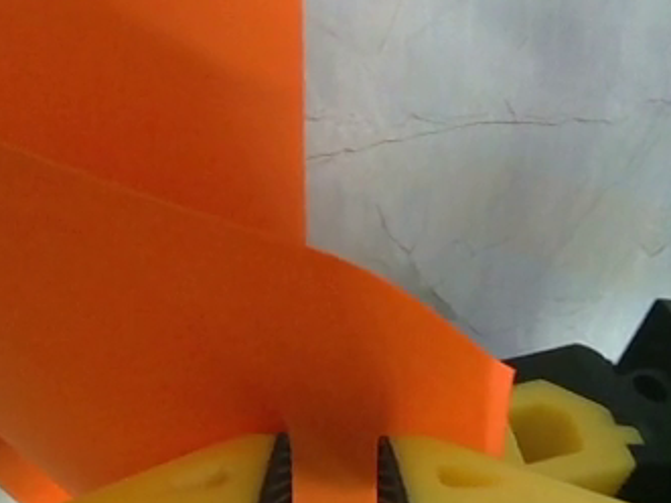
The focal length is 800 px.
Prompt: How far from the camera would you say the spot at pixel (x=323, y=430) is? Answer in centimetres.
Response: I'd estimate 9.5 cm.

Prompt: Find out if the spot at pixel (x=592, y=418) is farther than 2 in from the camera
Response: Yes

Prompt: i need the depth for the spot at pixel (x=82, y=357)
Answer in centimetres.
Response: The spot at pixel (x=82, y=357) sits about 8.3 cm away.

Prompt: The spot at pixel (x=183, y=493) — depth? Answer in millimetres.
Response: 77 mm or so.

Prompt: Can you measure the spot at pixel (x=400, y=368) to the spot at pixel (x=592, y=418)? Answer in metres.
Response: Close to 0.052 m.

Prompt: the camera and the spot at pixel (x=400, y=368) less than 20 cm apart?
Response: Yes

